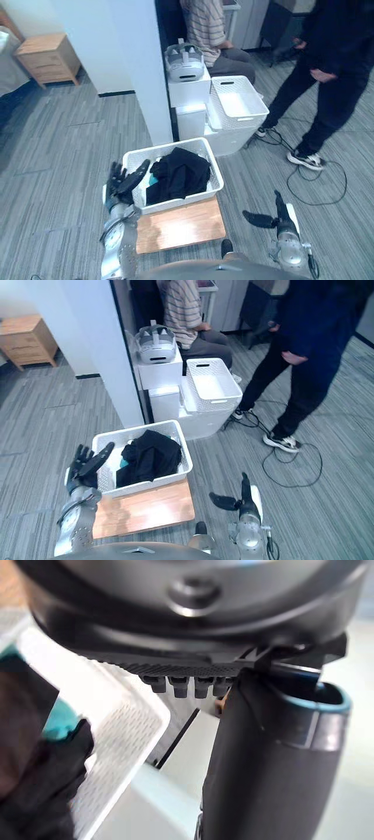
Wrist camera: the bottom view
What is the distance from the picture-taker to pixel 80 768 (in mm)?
275

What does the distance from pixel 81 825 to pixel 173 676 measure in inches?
13.40

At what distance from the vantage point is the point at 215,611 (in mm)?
48

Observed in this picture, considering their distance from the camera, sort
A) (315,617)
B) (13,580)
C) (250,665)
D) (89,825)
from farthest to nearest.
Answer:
(89,825)
(13,580)
(250,665)
(315,617)

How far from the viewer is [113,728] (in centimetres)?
33.8

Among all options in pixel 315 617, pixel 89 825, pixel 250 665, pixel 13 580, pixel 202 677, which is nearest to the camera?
pixel 315 617

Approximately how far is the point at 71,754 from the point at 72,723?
0.04 m

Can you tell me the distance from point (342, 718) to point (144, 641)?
2.37 inches

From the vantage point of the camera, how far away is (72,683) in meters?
0.28

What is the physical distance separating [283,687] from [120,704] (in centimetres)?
34.5

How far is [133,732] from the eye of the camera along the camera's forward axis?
1.074 ft

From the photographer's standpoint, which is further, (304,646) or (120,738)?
(120,738)

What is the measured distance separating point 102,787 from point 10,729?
17.4 cm

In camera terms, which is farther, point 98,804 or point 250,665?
point 98,804

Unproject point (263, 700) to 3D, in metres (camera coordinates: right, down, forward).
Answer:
(0.021, -0.002, 0.052)

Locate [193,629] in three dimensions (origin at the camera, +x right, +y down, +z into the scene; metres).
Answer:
(0.000, -0.023, 0.051)

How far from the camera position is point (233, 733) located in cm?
6.1

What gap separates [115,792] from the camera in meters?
0.30

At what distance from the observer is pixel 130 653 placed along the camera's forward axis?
61 mm

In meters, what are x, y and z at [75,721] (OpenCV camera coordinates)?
(-0.181, 0.019, 0.263)

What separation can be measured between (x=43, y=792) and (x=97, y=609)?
0.28m

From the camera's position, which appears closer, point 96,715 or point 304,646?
point 304,646

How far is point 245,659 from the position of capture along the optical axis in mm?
62
